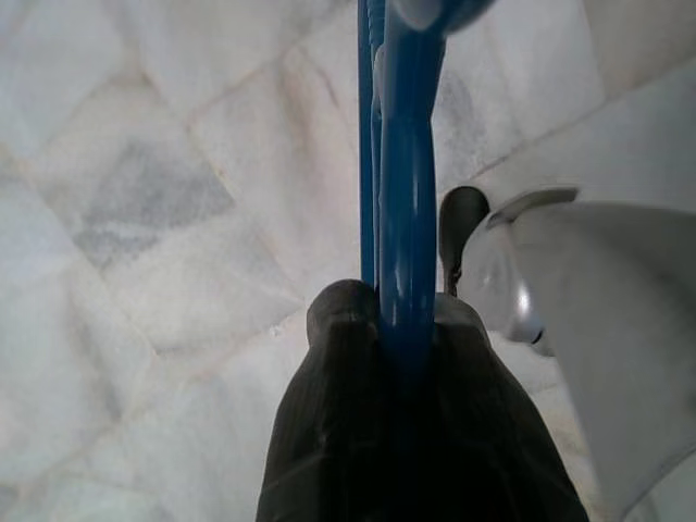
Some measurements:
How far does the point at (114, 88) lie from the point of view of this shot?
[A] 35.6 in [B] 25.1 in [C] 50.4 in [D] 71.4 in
B
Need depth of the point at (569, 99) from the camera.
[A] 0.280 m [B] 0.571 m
B
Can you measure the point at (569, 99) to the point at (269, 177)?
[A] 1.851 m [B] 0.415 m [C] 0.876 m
B
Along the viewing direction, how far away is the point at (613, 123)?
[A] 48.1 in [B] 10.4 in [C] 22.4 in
C
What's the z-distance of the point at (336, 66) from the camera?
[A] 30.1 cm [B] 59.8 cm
B
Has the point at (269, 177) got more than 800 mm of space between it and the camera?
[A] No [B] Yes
A
